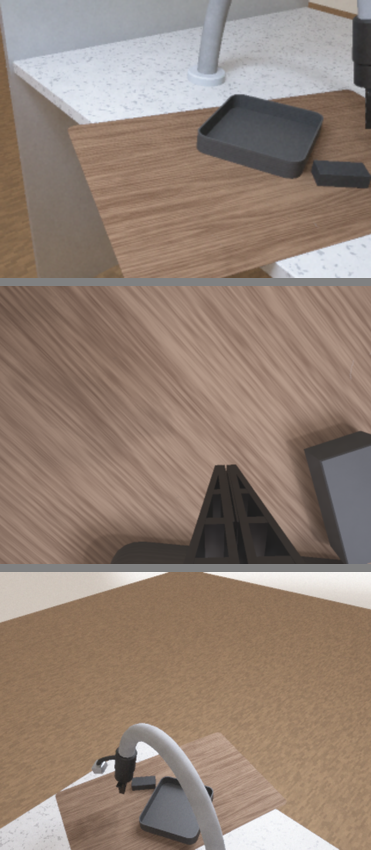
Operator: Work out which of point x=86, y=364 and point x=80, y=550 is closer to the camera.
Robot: Point x=86, y=364.
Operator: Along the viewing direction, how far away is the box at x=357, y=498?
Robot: 14.1 cm.
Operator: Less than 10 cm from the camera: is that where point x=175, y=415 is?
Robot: No.
